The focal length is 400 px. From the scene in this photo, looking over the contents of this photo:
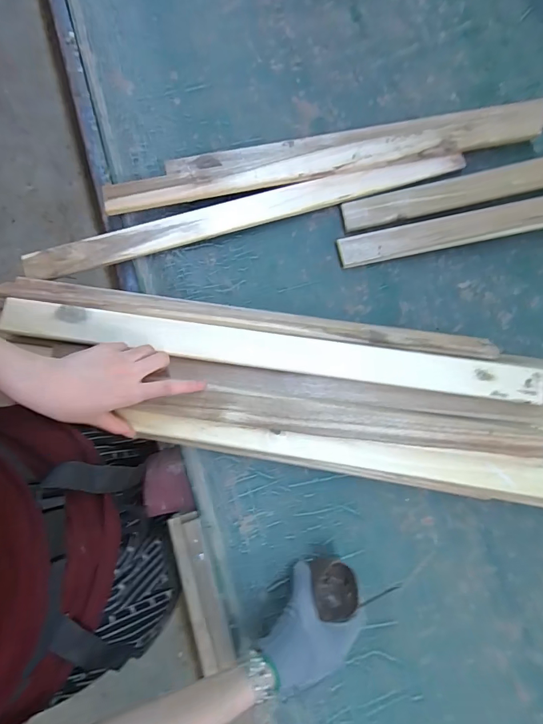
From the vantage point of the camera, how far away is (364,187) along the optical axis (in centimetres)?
55.8

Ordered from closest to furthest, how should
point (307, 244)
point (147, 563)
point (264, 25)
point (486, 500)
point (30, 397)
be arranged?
point (30, 397) < point (147, 563) < point (486, 500) < point (307, 244) < point (264, 25)

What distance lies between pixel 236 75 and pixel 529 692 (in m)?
0.888

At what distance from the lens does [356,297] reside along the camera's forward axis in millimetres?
544

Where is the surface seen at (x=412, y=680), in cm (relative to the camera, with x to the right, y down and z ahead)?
(15.7, 35.5, 46.4)

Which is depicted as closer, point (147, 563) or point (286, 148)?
point (147, 563)

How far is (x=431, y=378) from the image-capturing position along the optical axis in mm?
456

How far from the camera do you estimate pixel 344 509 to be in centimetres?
49.5

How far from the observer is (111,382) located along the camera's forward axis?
384 mm

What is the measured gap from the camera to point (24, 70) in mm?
1475

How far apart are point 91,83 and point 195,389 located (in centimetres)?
49.6

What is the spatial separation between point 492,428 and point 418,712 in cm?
32.3

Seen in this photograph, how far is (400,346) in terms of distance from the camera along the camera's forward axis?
18.52 inches

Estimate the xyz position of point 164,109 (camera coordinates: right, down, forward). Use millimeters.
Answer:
(-161, -380, 592)

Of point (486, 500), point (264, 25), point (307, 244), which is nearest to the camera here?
point (486, 500)

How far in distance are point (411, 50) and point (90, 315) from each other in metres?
0.633

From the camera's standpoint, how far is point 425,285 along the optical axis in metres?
0.547

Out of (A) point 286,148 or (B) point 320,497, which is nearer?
(B) point 320,497

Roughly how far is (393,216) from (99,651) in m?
0.585

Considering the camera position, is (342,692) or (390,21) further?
(390,21)

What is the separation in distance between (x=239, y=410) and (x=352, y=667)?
0.315 m

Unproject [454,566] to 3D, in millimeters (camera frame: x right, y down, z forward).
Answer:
(215, 239, 484)

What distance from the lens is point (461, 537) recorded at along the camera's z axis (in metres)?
0.489
